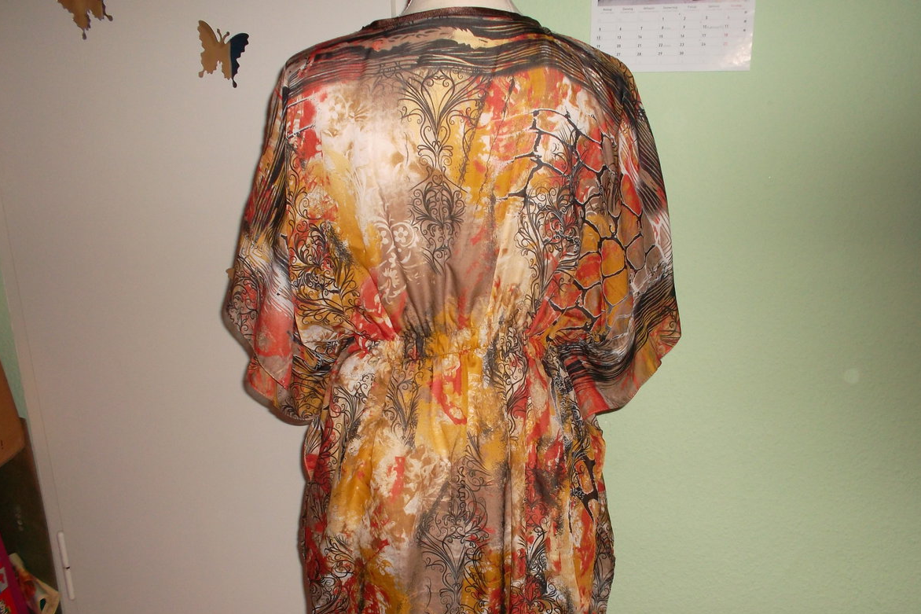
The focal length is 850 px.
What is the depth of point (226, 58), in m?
1.47
